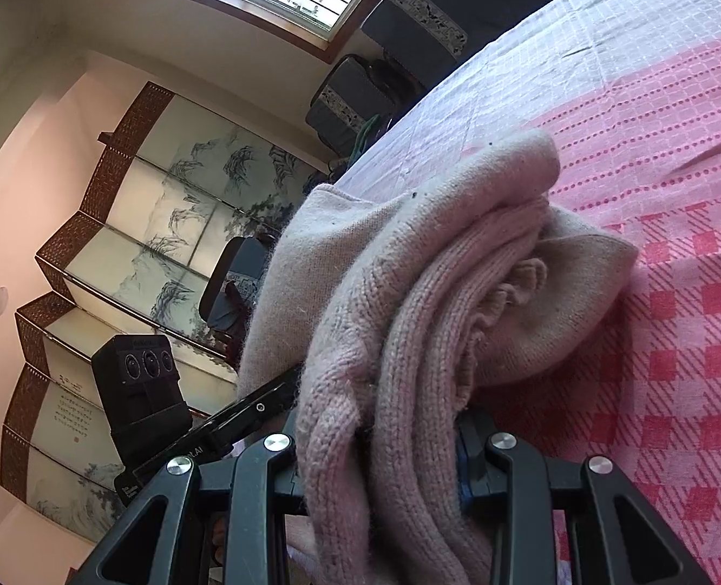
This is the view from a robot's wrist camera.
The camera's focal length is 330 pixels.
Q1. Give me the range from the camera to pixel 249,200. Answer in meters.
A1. 2.018 m or so.

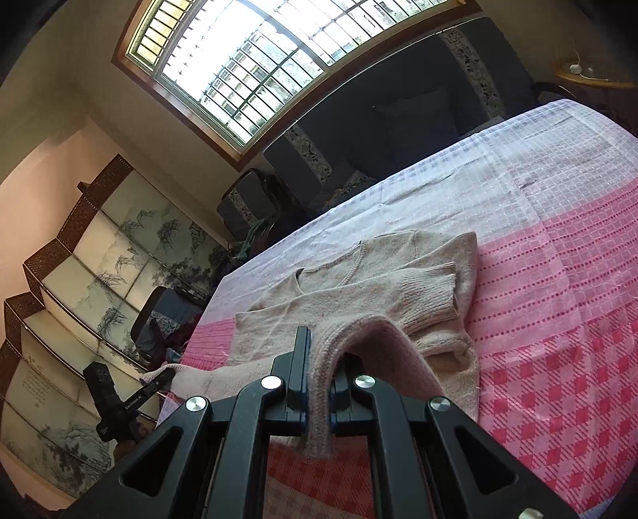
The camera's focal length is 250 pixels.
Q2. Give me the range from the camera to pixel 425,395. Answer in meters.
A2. 0.120 m or so.

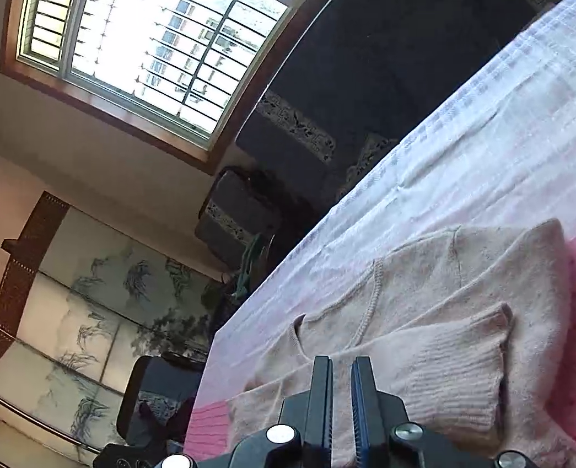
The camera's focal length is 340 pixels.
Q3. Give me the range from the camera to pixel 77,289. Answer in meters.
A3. 1.927 m or so.

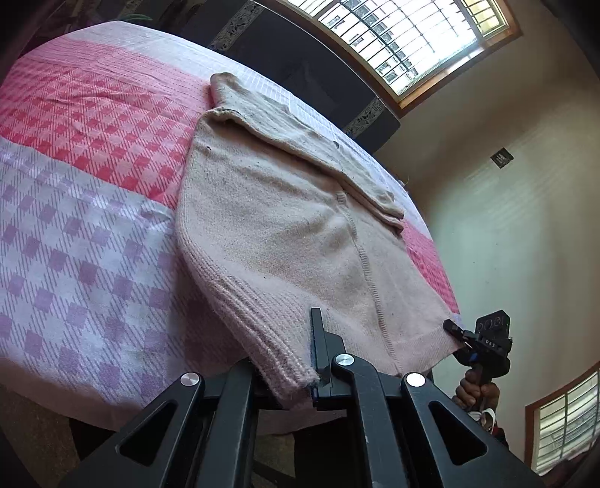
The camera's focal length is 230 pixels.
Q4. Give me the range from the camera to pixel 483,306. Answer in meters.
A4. 1.239 m or so.

